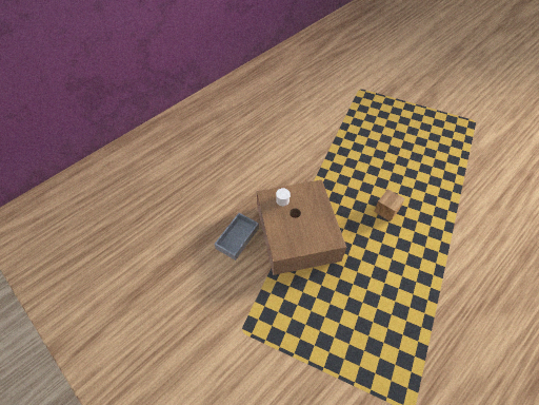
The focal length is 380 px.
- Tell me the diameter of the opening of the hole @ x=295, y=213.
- Approximately 17 mm.
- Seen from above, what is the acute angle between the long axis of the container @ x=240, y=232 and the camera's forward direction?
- Approximately 33°.
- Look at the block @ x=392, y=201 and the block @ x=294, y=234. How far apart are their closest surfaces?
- Approximately 78 mm.
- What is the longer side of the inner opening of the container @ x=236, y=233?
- Approximately 61 mm.
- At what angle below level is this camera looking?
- Approximately 56°.
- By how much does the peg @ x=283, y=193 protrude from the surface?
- Approximately 17 mm.
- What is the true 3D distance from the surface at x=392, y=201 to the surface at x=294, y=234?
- Approximately 170 mm.
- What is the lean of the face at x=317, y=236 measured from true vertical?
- Approximately 90°.
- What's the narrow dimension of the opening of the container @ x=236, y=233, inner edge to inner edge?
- Approximately 33 mm.
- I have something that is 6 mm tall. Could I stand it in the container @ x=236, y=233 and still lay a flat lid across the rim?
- Yes.
